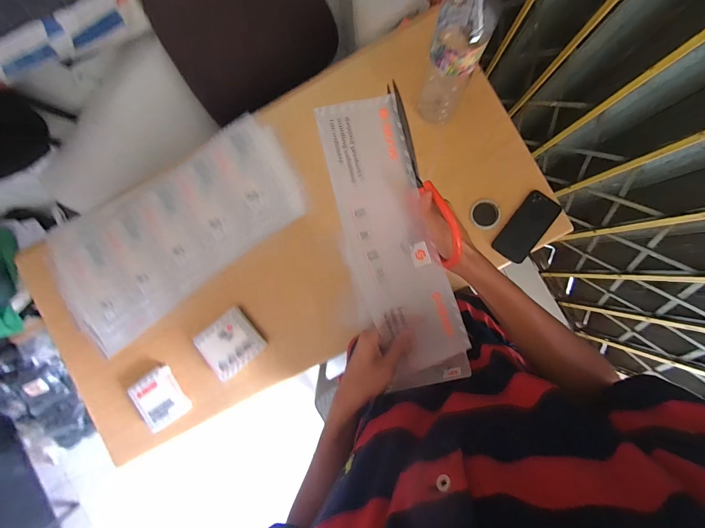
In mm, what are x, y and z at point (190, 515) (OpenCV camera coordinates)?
(-931, 1449, 1719)

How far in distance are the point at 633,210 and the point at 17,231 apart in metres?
2.023

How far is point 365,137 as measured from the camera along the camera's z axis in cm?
32.8

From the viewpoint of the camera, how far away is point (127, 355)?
741 mm

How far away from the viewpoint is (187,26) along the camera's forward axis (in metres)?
0.648

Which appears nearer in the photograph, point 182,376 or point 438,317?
point 438,317

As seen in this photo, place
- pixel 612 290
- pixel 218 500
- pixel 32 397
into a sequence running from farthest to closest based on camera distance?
pixel 218 500, pixel 32 397, pixel 612 290

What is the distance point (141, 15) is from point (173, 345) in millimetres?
698

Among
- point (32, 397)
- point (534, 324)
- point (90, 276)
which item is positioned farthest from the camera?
point (32, 397)

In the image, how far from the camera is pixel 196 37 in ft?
2.199

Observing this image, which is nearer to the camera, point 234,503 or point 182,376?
point 182,376

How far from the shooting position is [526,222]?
0.657 metres

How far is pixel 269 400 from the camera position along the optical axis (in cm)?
191.8

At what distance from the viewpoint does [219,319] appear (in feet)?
2.236

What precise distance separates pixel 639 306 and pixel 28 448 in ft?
8.486

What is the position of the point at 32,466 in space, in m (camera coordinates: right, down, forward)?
(-1.533, 0.970, 1.431)

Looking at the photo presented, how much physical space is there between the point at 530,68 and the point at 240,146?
869 millimetres

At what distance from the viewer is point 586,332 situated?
4.450ft

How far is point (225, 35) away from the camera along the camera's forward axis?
0.698 m

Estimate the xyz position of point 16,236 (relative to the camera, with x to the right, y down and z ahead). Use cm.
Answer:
(-123.7, -10.1, 110.2)

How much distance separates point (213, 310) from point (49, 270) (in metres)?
0.414

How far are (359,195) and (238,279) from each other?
1.560 feet

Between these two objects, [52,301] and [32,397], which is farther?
[32,397]
